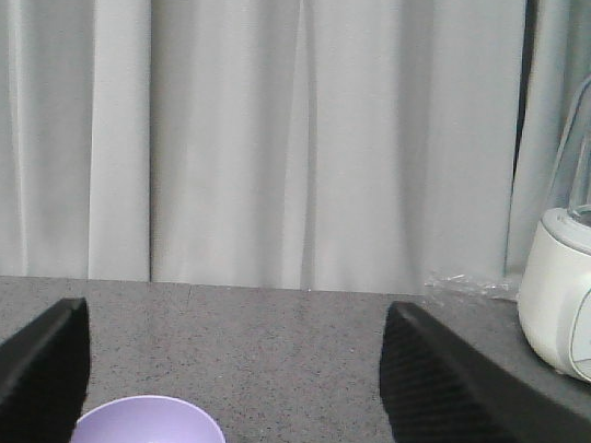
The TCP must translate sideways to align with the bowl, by 7.6 cm to the left.
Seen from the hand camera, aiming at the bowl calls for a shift down.
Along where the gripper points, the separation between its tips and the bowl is 27.7 cm.
